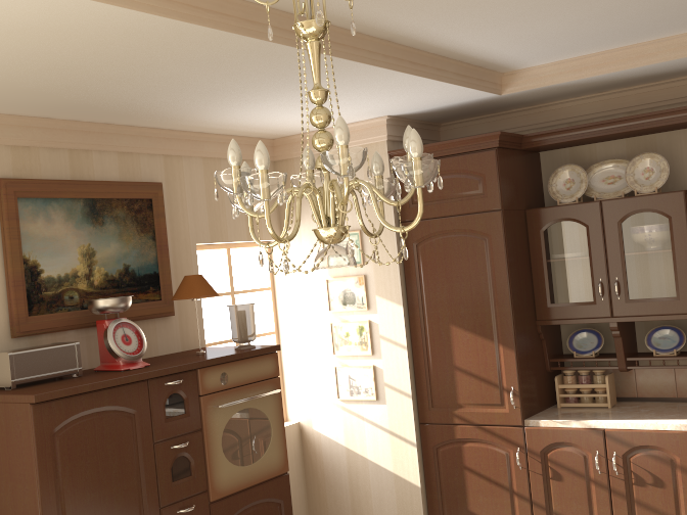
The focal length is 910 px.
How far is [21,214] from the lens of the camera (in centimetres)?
385

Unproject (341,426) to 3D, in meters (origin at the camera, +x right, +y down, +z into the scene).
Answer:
(-0.01, 0.98, 5.27)

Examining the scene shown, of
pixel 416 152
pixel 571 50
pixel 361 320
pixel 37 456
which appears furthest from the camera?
pixel 361 320

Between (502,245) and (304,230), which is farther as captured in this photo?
(304,230)

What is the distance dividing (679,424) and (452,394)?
1142 millimetres

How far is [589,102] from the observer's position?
5.03 meters

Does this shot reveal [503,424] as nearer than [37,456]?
No

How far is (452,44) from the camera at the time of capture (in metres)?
3.89

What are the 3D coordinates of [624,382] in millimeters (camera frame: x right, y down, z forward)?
(1509, 677, 5020)

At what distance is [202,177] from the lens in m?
4.89

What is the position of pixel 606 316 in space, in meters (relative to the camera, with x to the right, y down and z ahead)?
(1.34, 0.30, 4.75)

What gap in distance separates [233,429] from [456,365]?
1333 millimetres

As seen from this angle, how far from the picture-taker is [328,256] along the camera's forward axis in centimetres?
202

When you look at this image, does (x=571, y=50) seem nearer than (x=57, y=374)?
No

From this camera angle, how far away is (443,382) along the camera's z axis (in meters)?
4.95

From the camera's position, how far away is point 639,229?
465cm

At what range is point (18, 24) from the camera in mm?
2559

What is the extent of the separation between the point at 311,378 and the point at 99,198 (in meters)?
1.80

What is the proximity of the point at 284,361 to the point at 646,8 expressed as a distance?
2873 millimetres

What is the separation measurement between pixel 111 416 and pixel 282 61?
156cm

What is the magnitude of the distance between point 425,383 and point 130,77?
2465mm

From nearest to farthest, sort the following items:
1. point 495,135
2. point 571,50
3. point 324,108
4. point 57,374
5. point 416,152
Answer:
point 416,152, point 324,108, point 57,374, point 571,50, point 495,135

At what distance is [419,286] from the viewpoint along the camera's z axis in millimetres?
5000
